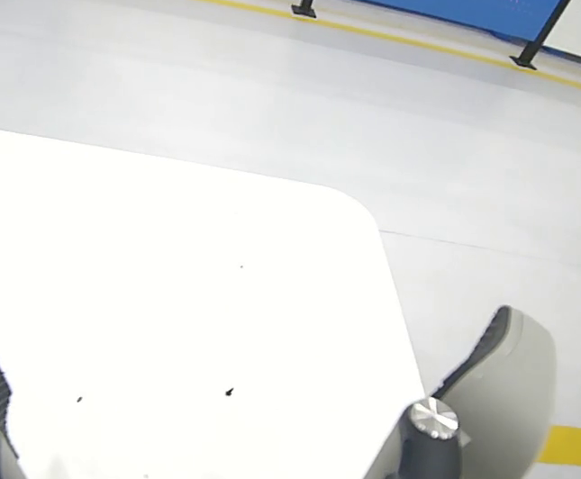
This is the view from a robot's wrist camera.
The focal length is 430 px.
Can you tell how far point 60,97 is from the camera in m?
1.44
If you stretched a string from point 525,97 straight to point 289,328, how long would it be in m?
2.79
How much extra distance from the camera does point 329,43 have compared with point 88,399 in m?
2.14
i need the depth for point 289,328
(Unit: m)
0.32
